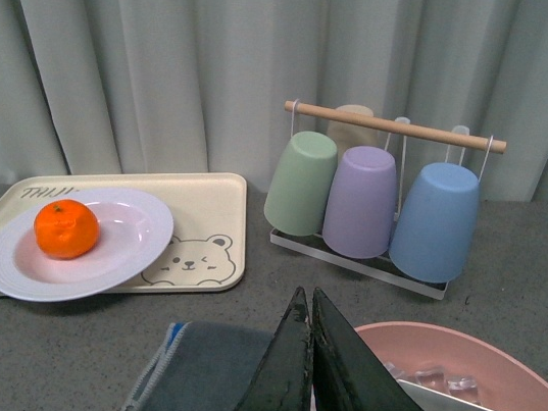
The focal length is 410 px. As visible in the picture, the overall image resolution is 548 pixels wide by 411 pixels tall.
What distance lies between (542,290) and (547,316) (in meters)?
0.046

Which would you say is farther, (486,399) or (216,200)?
(216,200)

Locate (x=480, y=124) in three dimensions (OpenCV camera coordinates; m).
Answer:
(0.326, -0.128, 0.647)

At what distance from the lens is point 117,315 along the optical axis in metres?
0.446

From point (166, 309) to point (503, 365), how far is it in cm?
32.8

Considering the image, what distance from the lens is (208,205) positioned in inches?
24.86

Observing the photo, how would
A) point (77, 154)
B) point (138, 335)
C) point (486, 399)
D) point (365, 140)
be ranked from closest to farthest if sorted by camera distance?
1. point (486, 399)
2. point (138, 335)
3. point (365, 140)
4. point (77, 154)

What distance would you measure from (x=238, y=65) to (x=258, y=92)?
0.047 meters

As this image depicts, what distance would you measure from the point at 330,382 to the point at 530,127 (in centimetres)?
67.0

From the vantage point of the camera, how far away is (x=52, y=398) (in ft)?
1.182

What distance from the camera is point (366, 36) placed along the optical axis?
548 mm

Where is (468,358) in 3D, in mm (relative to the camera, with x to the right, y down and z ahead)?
(145, 114, 304)

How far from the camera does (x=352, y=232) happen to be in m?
0.437

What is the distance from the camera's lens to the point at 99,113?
0.614 meters

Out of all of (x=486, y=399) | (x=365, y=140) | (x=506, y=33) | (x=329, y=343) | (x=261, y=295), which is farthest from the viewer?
(x=506, y=33)

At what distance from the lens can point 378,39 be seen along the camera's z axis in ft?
1.782

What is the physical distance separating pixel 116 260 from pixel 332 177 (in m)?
0.287

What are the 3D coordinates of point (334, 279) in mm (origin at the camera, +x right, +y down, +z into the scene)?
(73, 91, 498)

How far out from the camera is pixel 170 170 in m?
0.689

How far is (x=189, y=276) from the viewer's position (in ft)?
1.629

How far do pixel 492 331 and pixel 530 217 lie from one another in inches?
10.66

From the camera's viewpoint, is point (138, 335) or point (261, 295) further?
point (261, 295)

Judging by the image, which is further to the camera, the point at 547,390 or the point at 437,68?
the point at 437,68
